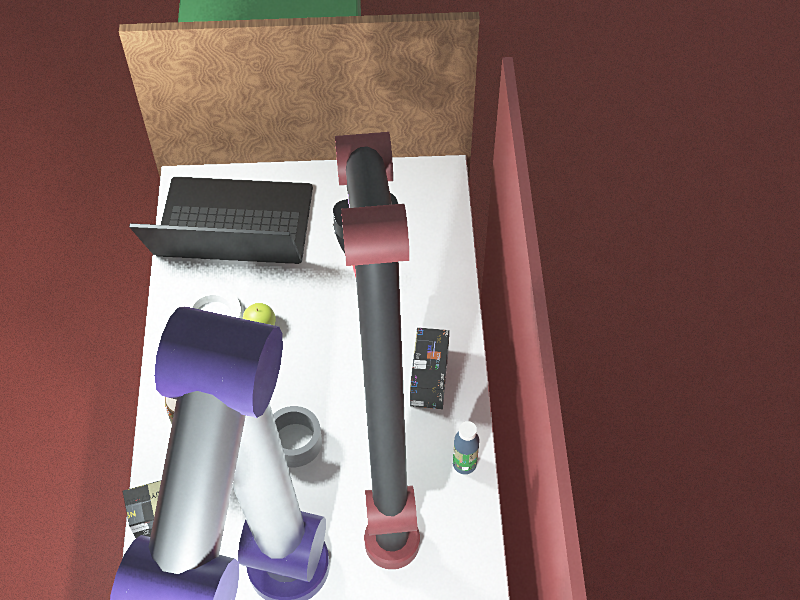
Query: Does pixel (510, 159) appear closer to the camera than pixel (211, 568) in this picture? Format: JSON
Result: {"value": false}
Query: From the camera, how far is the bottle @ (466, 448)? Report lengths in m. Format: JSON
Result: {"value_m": 1.95}
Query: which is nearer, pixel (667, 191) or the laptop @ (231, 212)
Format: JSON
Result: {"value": "laptop @ (231, 212)"}
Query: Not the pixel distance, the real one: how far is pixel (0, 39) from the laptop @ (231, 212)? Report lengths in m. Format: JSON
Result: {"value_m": 1.75}
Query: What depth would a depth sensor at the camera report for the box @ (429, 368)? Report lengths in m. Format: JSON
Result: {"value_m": 2.07}
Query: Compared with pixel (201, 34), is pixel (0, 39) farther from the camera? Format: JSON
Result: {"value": true}
